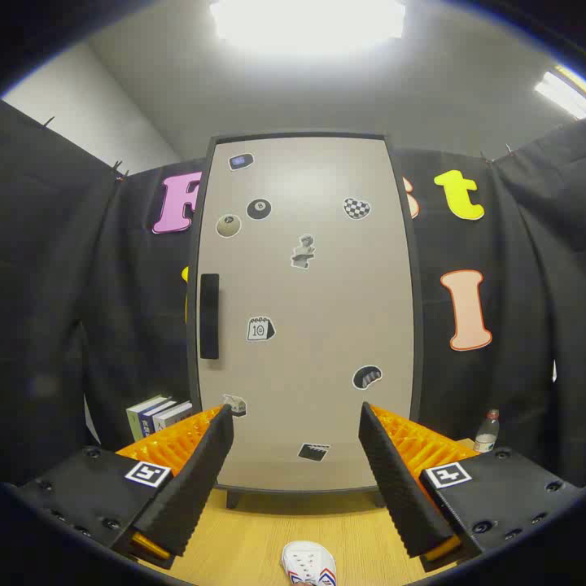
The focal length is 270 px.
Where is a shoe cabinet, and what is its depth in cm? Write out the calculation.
Location: (304, 325)
Opposite edges: (193, 316), (414, 309)
Apparent size = √((414 − 193)² + (316 − 309)²) = 221 px
True size ≈ 34.8 cm
Distance from the camera = focal length × true size / apparent size = 270 × 34.8 / 221 = 42.5 cm
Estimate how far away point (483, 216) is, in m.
0.781
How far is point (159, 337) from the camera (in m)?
0.851
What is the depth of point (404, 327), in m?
0.398
